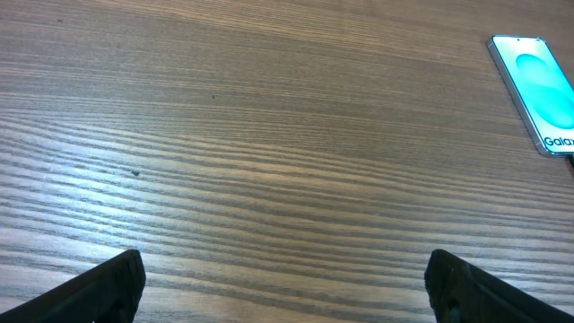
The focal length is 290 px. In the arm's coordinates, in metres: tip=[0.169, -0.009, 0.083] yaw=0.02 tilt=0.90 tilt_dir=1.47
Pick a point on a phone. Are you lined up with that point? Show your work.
Phone: at (536, 82)
Where the gripper would land, going straight down: (261, 280)
Offset right in the picture ~ 0.274 m
Offset up in the picture ~ 0.192 m
Picture right, in the arm's axes = (cos(yaw), sin(yaw)) = (cos(0.02), sin(0.02)) = (1.000, 0.020)
Picture up, in the arm's axes = (-sin(yaw), cos(yaw)) = (-0.020, 1.000)
Move = offset right * picture right + offset up * picture up = 0.274 * (1.000, 0.020) + 0.192 * (-0.020, 1.000) = (0.270, 0.197) m
New position = tip + move = (0.169, -0.009) + (0.270, 0.197) = (0.439, 0.188) m
Distance to move = sqrt(0.270**2 + 0.197**2) = 0.334 m
Lined up (within 0.02 m)? 0.334 >= 0.02, so no
